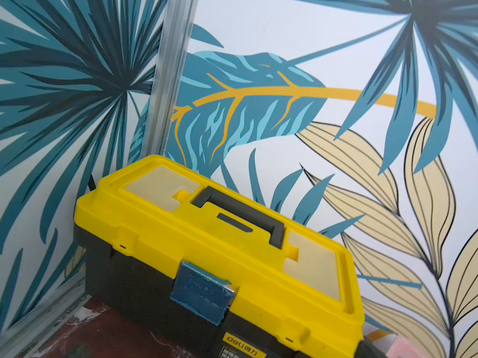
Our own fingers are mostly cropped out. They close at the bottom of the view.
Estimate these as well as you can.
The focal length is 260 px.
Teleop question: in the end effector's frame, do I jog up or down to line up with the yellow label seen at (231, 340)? down
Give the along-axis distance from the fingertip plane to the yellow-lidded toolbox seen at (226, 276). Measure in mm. 161
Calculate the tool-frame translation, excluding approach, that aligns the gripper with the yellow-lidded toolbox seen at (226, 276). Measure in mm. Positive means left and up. -6, -109
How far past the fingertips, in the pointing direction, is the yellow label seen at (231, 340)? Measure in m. 0.158
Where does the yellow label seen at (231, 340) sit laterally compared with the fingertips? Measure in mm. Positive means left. -13
